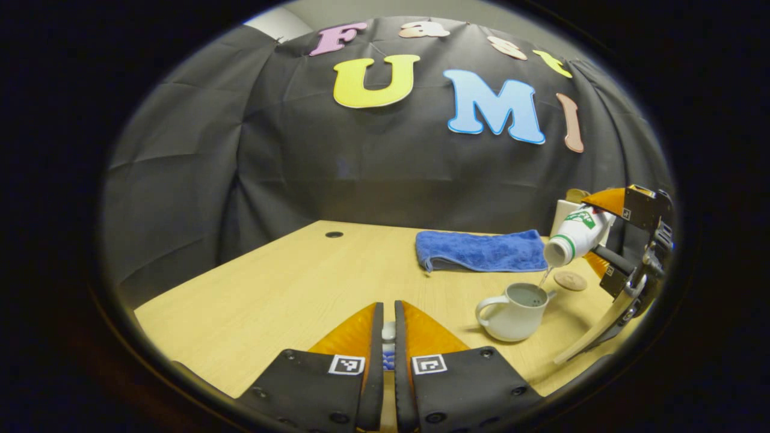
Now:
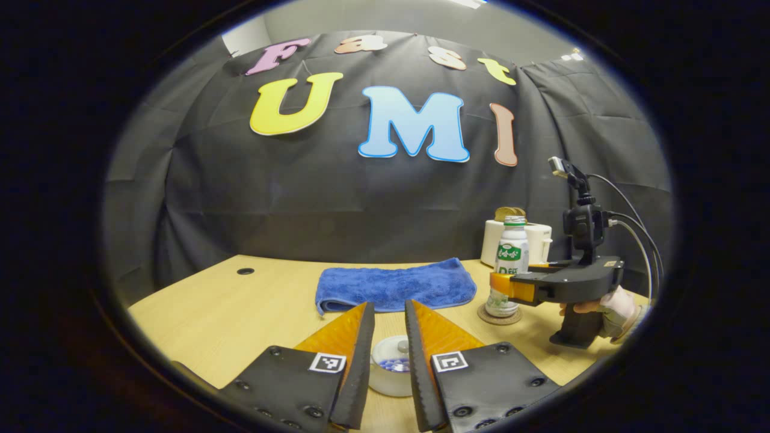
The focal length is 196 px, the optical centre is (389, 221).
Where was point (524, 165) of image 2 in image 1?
[589, 152]
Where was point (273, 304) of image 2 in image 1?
[371, 260]
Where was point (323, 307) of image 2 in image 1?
[431, 264]
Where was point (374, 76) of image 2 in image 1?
[449, 60]
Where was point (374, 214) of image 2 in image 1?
[463, 185]
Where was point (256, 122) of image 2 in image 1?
[341, 96]
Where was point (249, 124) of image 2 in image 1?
[333, 98]
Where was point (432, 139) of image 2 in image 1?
[513, 121]
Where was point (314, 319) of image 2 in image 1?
[420, 276]
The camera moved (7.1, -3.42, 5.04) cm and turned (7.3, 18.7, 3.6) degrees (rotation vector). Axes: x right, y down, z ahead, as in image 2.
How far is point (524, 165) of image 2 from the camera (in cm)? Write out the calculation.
Same point in image 1: (589, 152)
Lens distortion: too large to triangulate
Estimated depth ≈ 58.6 cm
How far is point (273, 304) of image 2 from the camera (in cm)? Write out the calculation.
Same point in image 1: (371, 260)
Lens distortion: too large to triangulate
Estimated depth ≈ 28.6 cm
